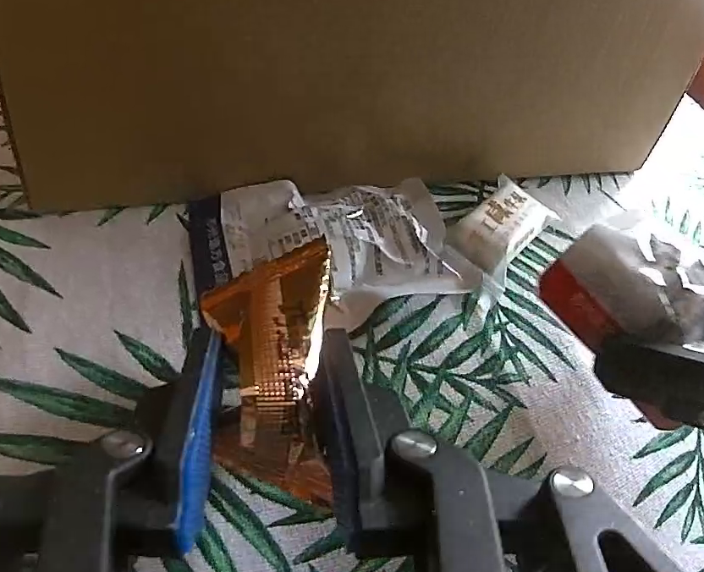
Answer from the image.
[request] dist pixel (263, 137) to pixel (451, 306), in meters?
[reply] approx. 0.082 m
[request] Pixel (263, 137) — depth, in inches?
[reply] approx. 6.2 in
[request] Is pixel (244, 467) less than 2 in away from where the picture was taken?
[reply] nope
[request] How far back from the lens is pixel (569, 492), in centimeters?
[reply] approx. 7.3 cm
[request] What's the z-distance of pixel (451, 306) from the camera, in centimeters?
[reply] approx. 17.1 cm
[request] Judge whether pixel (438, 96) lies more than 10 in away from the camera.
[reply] nope
